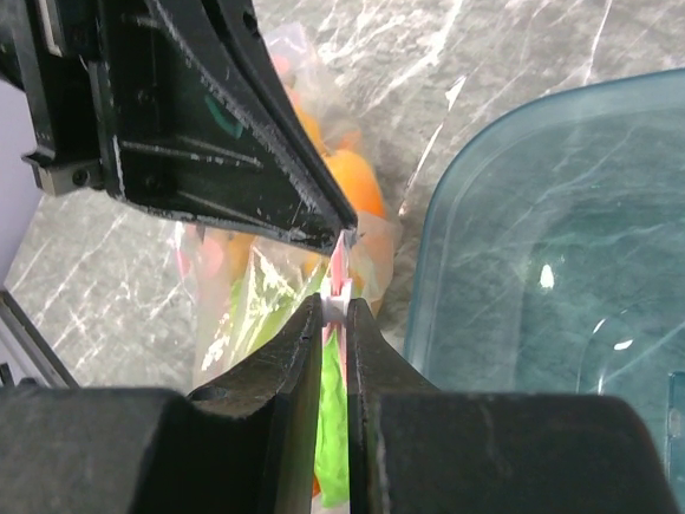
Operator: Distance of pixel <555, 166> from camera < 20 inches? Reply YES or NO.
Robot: YES
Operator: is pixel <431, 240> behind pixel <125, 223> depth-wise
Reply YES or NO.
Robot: NO
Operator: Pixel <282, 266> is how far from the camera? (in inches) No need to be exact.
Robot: 10 inches
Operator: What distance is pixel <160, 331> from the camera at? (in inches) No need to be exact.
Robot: 18 inches
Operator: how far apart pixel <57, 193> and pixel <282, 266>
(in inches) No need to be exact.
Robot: 5 inches
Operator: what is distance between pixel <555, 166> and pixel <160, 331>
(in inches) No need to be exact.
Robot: 15 inches
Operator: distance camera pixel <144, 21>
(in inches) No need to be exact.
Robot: 6 inches
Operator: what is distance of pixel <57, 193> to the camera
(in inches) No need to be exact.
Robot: 6 inches
